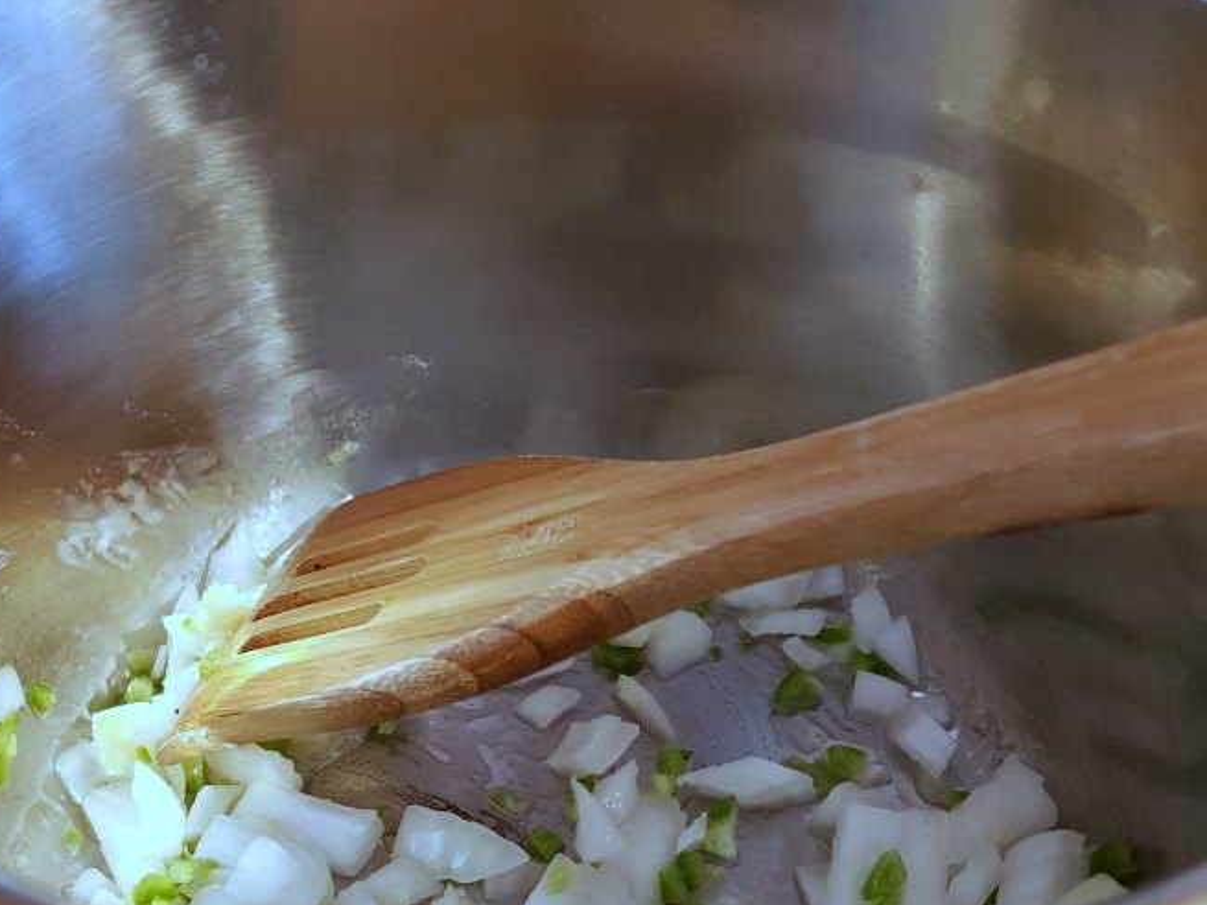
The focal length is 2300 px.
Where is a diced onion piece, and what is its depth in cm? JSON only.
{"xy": [316, 822], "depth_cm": 30.8}
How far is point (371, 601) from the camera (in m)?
0.301
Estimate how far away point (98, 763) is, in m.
0.313
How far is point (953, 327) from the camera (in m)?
0.320
